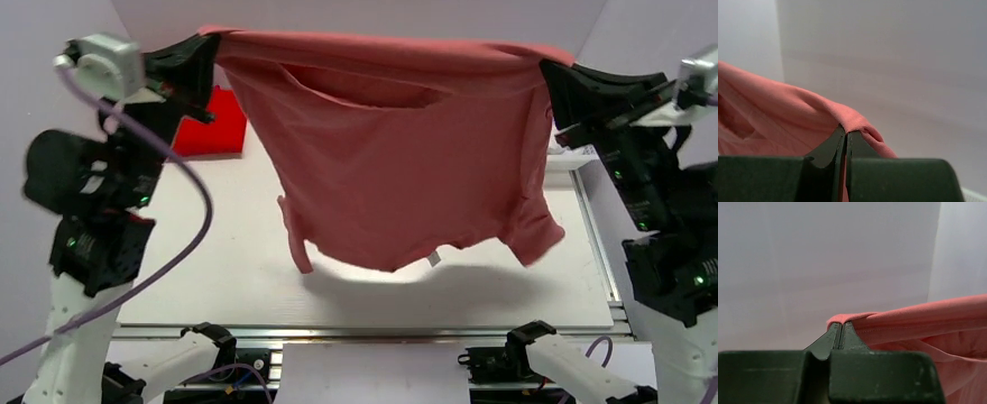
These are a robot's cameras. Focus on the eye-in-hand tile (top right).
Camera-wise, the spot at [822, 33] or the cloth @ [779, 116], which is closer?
The cloth @ [779, 116]
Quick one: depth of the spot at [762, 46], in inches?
35.7 in
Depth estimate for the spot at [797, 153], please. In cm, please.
17.7 cm
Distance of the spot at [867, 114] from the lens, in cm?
85.1 cm
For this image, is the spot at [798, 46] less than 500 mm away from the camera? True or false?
False
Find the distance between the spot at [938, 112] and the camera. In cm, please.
67.6 cm
